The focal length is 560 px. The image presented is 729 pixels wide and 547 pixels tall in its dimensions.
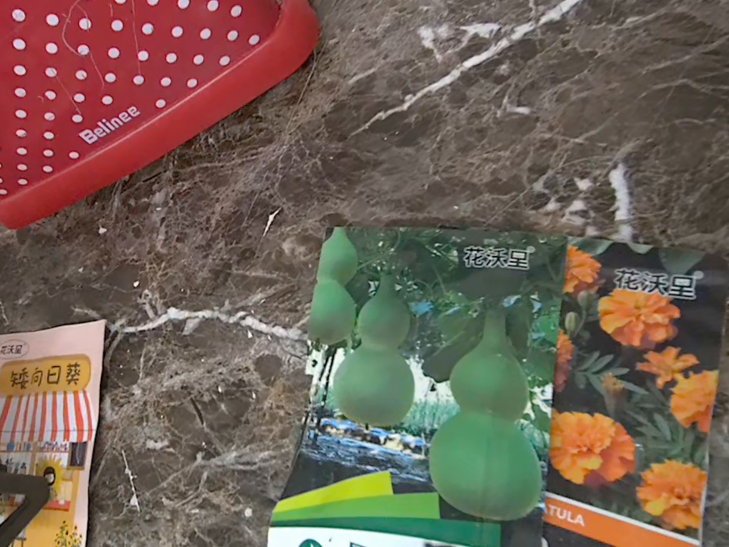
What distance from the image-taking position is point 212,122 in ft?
1.158

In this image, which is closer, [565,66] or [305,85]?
[565,66]

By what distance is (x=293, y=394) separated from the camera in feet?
0.987

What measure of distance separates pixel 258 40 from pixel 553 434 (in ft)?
0.802

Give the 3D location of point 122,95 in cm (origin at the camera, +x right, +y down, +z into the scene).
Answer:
(-14.7, -10.2, 31.5)

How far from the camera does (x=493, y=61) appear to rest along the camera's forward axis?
33.4 cm

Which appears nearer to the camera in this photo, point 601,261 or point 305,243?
point 601,261

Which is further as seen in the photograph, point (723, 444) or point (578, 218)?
point (578, 218)

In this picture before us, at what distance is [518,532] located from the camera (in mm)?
249

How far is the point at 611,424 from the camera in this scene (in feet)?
0.867

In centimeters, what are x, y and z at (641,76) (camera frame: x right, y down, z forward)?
(12.4, -8.8, 31.0)

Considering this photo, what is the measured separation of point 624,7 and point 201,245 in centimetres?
25.2

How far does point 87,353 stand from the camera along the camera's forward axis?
0.342 metres

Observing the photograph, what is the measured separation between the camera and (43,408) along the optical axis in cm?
33.7

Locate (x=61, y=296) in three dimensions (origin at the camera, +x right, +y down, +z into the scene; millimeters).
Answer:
(-218, 16, 364)

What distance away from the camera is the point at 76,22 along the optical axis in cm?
26.5

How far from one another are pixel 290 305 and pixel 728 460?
18.8 cm

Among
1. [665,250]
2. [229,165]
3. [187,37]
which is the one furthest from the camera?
[229,165]

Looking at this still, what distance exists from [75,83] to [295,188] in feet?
0.472

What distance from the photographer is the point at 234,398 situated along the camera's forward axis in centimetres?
30.7

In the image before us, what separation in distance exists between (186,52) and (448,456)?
24.2 centimetres

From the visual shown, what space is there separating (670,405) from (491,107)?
153mm

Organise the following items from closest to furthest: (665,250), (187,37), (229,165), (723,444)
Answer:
(723,444) → (665,250) → (187,37) → (229,165)
